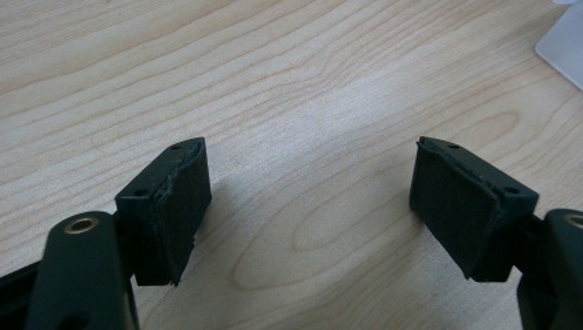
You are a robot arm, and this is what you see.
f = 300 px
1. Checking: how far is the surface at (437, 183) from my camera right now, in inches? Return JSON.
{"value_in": 3.2}
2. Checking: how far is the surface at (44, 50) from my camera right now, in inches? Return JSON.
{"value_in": 5.2}
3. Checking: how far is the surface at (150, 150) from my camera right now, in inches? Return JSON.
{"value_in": 4.4}
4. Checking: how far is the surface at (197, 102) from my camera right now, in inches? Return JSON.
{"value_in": 4.8}
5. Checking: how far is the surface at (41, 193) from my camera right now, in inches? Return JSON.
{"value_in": 4.1}
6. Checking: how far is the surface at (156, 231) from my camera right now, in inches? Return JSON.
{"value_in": 2.5}
